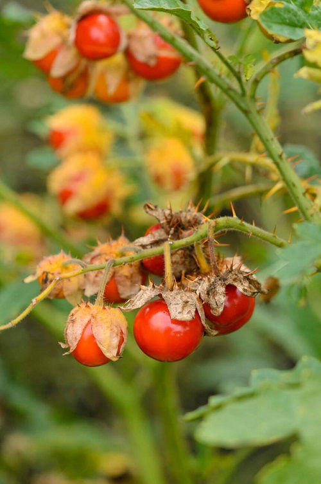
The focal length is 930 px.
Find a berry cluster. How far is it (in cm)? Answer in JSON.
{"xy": [175, 304], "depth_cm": 23.1}
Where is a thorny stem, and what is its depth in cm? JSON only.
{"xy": [242, 106], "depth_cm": 25.4}
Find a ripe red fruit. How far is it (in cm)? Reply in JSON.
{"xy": [165, 333], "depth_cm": 23.2}
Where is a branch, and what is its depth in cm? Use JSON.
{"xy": [273, 65], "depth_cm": 24.7}
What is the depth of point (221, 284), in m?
0.236
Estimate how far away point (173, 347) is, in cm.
23.3
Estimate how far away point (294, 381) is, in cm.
21.7
